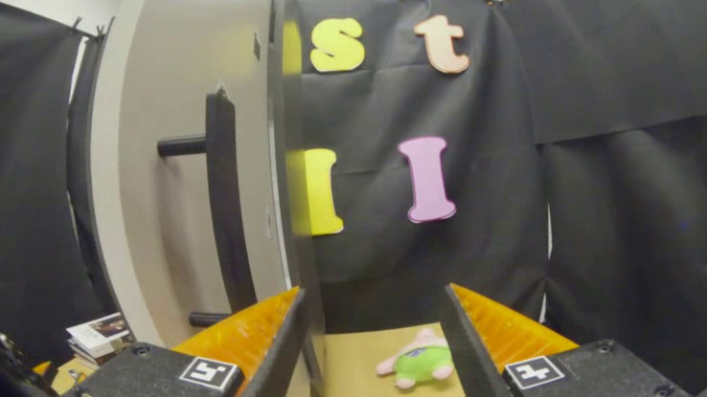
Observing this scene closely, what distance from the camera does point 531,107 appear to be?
0.890 metres

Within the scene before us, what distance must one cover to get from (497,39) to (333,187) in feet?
2.761

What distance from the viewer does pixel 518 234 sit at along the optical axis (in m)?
0.902

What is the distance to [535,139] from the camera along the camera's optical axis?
2.911 ft

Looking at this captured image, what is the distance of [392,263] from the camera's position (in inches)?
36.84

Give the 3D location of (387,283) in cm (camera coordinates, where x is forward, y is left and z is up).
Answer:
(94.3, -10.4, -30.8)

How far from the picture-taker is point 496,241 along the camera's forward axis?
91.0cm

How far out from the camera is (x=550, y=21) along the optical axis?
2.238ft

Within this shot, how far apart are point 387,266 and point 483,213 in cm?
35.3

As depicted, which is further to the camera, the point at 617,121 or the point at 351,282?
the point at 351,282

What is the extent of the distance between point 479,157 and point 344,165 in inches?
16.75

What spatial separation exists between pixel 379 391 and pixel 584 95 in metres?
1.015

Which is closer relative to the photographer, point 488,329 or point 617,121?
point 488,329

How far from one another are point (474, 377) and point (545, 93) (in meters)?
1.031

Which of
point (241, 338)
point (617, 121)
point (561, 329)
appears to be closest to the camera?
point (241, 338)

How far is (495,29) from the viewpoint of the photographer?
0.895m

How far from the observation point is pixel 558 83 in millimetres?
745

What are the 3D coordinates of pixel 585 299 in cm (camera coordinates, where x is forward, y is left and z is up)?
(71.9, -71.0, -38.3)

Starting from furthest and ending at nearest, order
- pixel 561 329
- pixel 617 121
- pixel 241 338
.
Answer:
1. pixel 561 329
2. pixel 617 121
3. pixel 241 338

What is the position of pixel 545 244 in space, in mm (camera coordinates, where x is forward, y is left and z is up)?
(894, -643, -191)

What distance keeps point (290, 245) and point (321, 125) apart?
1.988 ft

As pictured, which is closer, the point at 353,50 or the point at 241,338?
the point at 241,338

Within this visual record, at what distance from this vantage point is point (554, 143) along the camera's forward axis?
81.9 centimetres
